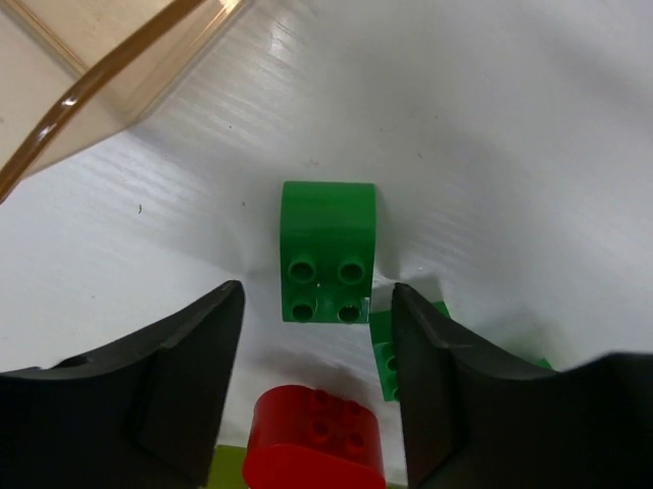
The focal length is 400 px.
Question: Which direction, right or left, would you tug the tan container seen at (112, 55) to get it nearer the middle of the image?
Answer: right

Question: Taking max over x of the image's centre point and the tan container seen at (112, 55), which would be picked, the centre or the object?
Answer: the centre

